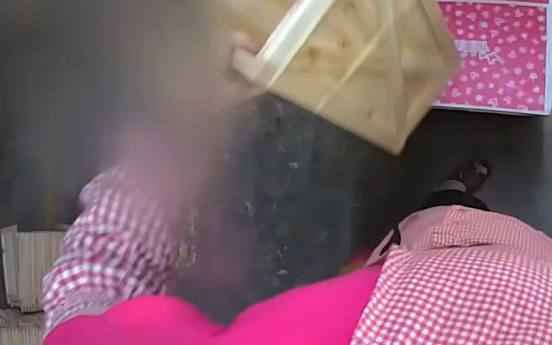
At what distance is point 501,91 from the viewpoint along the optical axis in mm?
845

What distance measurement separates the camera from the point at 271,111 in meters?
1.602

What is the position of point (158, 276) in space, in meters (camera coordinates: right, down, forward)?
(-0.107, 0.086, 0.359)

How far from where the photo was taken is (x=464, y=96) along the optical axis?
0.882 m

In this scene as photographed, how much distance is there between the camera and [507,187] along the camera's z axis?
1154 millimetres

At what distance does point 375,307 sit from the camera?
0.586 feet

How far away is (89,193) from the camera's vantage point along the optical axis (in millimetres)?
368

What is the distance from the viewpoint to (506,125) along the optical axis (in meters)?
1.176

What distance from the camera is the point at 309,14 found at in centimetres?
42.7

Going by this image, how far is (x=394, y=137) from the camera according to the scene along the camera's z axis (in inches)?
27.25
